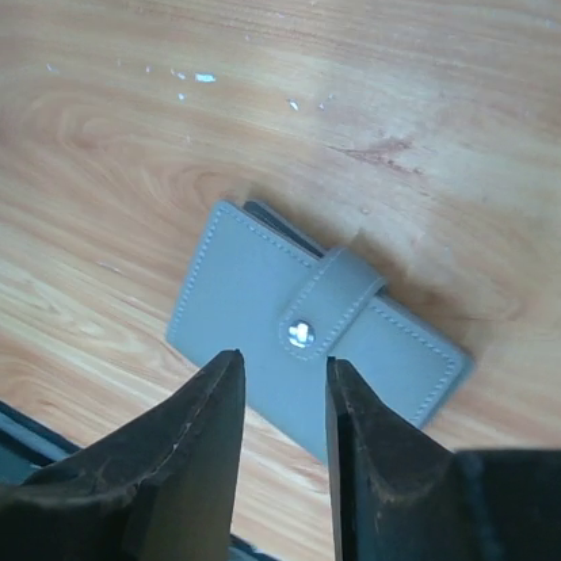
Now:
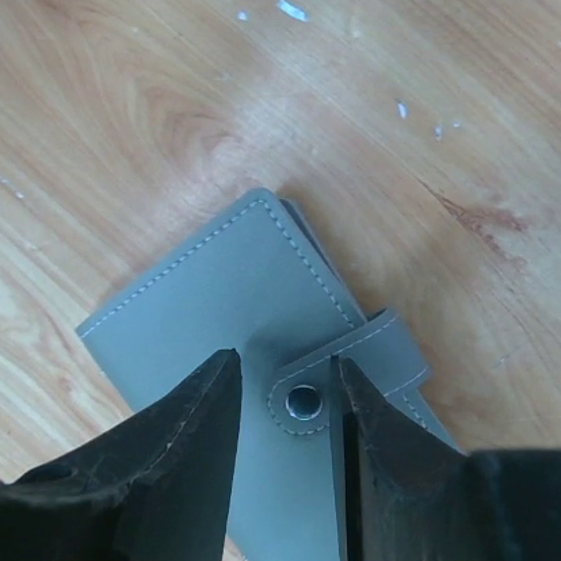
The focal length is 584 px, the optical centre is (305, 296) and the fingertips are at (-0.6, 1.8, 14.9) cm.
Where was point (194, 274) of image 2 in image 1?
[212, 276]
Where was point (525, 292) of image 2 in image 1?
[434, 190]
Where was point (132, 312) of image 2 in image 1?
[190, 315]
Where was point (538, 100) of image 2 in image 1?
[373, 52]
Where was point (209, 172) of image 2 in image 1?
[205, 204]
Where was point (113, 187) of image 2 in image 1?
[160, 240]
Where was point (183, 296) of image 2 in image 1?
[212, 291]
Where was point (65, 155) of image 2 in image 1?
[129, 232]
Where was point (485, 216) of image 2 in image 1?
[380, 148]
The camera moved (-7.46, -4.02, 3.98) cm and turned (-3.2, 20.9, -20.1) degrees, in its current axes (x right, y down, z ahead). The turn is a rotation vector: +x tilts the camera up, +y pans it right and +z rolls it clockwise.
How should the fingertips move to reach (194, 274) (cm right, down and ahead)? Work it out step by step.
Same point in image 1: (212, 276)
Lens distortion: small
Corrected for the turn = (212, 276) rotated by (3.2, -20.9, 20.1) degrees = (-6, 163)
Disparity in x = -6 - 194 = -200 px
Pixels from centre = -6 - 305 = -311 px
Depth = (focal length * move right - pixels from centre * move ahead) / disparity = (584 * (-7.46) - (-311) * 3.98) / (-200) = (-4356.64 - (-1237.78)) / (-200) = -3118.86 / (-200) = 15.6 cm
Right of the camera = (x - centre x) * depth / focal length = (194 - 305) * 15.6 / 584 = -3.0 cm
Down from the camera = (y - centre y) * depth / focal length = (274 - 296) * 15.6 / 584 = -0.6 cm
From the fingertips = (right, down, depth) - fingertips = (-3.0, -0.6, 15.6) - (-0.6, 1.8, 14.9) = (-2.4, -2.4, 0.7) cm
Would the fingertips close on that exact spot? no
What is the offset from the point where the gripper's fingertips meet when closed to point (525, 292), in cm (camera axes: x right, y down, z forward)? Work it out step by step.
Same point in image 1: (434, 190)
Lens distortion: small
Corrected for the turn = (434, 190) rotated by (3.2, -20.9, 20.1) degrees = (257, 173)
Disparity in x = 257 - 525 = -268 px
Pixels from centre = 257 - 305 = -48 px
Depth = (focal length * move right - pixels from centre * move ahead) / disparity = (584 * (-7.46) - (-48) * 3.98) / (-268) = (-4356.64 - (-191.04)) / (-268) = -4165.6 / (-268) = 15.5 cm
Right of the camera = (x - centre x) * depth / focal length = (525 - 305) * 15.5 / 584 = 5.8 cm
Down from the camera = (y - centre y) * depth / focal length = (292 - 296) * 15.5 / 584 = -0.1 cm
From the fingertips = (right, down, depth) - fingertips = (5.8, -0.1, 15.5) - (-0.6, 1.8, 14.9) = (6.4, -1.9, 0.6) cm
Would the fingertips close on that exact spot? no
